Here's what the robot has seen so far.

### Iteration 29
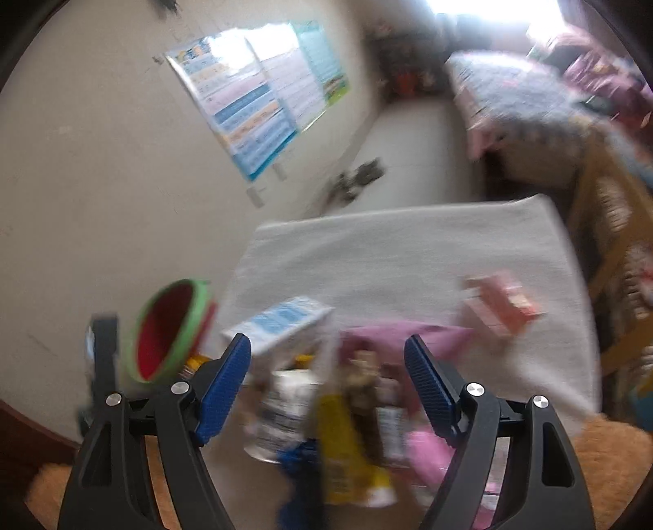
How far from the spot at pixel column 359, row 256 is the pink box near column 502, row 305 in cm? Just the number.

20.2


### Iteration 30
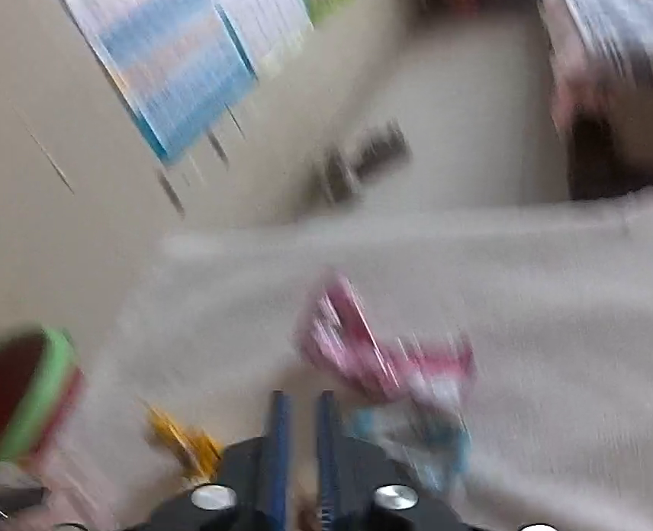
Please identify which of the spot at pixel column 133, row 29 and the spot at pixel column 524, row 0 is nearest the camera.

spot at pixel column 133, row 29


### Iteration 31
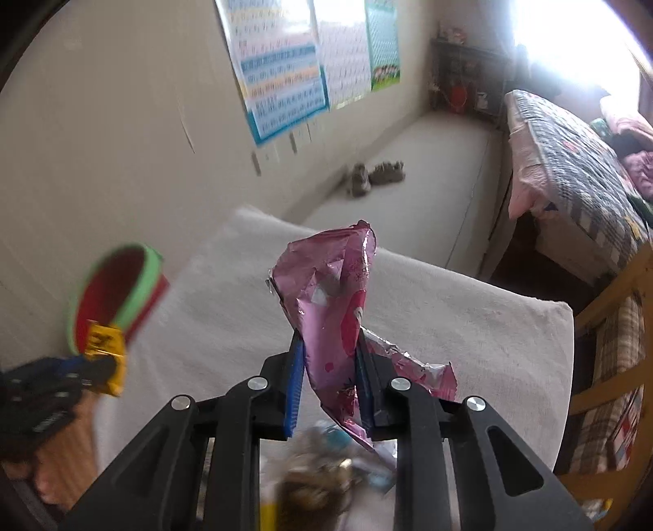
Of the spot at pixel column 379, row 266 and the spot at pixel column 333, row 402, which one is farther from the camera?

spot at pixel column 379, row 266

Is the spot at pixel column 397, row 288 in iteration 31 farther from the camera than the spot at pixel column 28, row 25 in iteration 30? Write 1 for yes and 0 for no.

0

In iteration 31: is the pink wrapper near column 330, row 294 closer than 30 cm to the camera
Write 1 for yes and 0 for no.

1


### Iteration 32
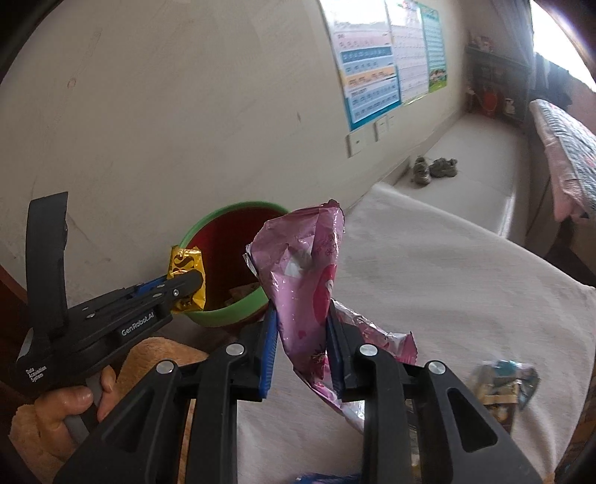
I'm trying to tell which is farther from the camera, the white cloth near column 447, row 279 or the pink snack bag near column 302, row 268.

white cloth

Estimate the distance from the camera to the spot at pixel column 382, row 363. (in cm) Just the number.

6.6

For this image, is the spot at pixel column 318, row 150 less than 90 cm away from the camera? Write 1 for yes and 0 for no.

1


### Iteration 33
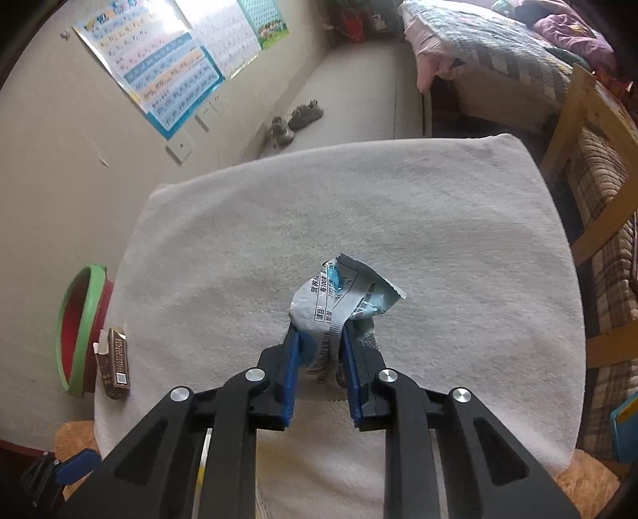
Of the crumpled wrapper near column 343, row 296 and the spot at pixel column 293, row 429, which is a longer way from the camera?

spot at pixel column 293, row 429

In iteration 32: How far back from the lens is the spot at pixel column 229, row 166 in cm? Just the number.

49.6

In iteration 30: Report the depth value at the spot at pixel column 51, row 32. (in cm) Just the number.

62.3

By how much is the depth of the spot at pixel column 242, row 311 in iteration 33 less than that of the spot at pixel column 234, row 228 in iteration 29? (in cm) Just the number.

58.8

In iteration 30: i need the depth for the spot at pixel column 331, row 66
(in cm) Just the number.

145.5

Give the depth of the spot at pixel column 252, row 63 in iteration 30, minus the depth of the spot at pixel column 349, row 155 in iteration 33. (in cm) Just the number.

87.8

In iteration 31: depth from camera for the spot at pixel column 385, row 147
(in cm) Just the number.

135.6

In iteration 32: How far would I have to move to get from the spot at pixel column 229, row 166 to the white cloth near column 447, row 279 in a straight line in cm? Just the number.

49.5

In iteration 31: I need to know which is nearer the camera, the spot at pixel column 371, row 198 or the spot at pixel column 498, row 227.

spot at pixel column 498, row 227

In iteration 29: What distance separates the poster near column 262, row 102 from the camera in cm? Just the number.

78.4

